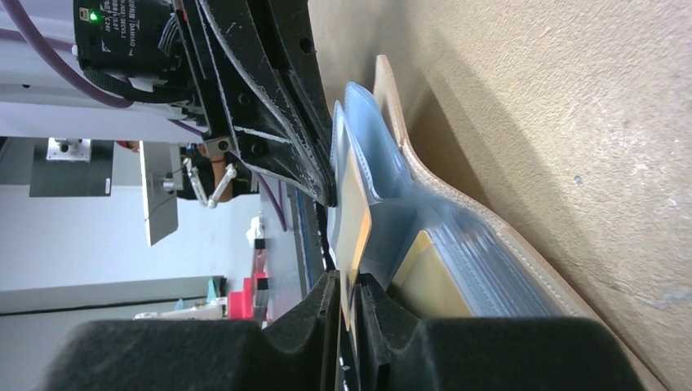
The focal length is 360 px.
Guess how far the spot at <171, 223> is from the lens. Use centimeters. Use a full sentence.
Looking through the camera, the spot at <171, 223> is about 153.3 centimeters away.

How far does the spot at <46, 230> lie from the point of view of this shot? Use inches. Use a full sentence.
The spot at <46, 230> is at a depth of 114.9 inches.

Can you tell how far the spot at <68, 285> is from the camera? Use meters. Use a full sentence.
Seen from the camera, the spot at <68, 285> lies at a depth of 2.808 meters.

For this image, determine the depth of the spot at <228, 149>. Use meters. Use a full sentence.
The estimated depth of the spot at <228, 149> from the camera is 0.218 meters.

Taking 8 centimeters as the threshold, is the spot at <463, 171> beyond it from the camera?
Yep

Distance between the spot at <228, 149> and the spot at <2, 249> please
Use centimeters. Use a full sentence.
From the spot at <228, 149> to the spot at <2, 249> it is 378.5 centimeters.

